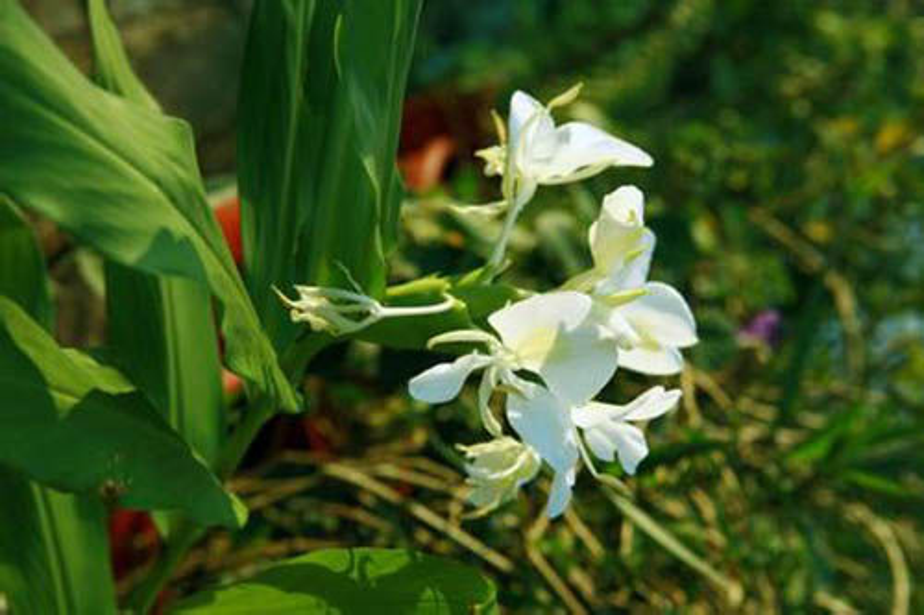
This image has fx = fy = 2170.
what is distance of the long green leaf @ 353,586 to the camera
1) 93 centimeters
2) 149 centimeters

1) 93 centimeters

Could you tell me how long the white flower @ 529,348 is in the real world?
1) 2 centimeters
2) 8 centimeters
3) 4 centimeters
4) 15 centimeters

2) 8 centimeters

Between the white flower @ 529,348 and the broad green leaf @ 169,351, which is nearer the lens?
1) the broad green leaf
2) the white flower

2) the white flower

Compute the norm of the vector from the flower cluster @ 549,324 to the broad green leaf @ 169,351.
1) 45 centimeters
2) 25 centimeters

2) 25 centimeters

